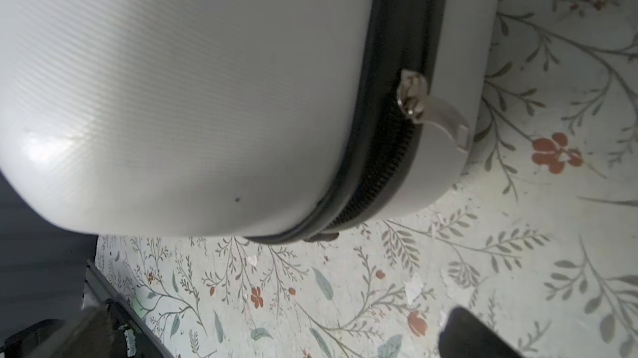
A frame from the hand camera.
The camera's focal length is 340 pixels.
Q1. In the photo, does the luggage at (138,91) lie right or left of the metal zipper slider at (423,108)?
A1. left

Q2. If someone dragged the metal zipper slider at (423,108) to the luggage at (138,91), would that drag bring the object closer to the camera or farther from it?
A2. closer

